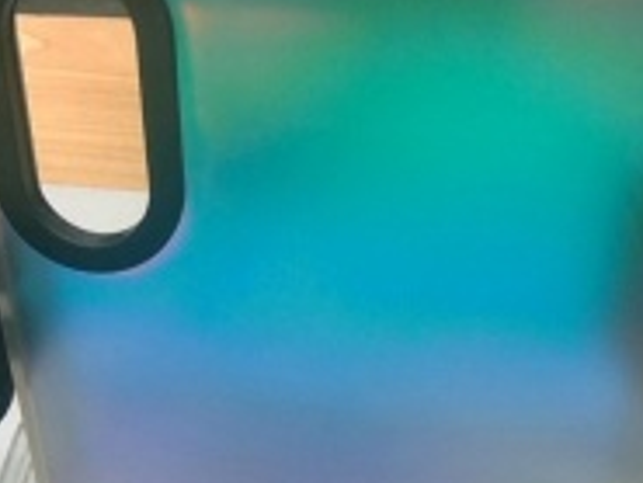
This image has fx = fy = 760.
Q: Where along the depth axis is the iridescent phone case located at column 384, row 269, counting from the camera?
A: 3.0 inches
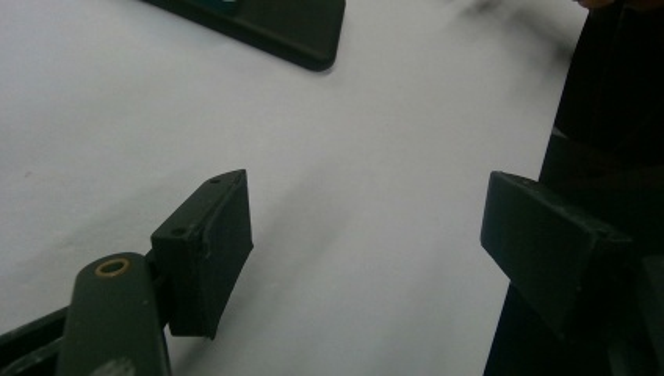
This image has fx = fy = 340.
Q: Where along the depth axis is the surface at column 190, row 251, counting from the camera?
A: 2.6 inches
